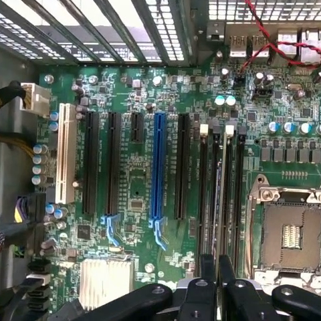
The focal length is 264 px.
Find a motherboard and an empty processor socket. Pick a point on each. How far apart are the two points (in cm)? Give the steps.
Motherboard: at (136, 181), depth ≈ 23.4 cm
Empty processor socket: at (294, 235), depth ≈ 22.4 cm
Gap across the image ≈ 14.4 cm
Depth gap = 23.4 - 22.4 = 1.0 cm
Distance = √(gap across the image² + depth gap²) = √(14.4² + 1.0²) = 14.4 cm
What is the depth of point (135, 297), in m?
0.087
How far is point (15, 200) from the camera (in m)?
0.225
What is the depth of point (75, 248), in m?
0.237
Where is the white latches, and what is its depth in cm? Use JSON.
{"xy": [204, 128], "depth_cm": 21.1}
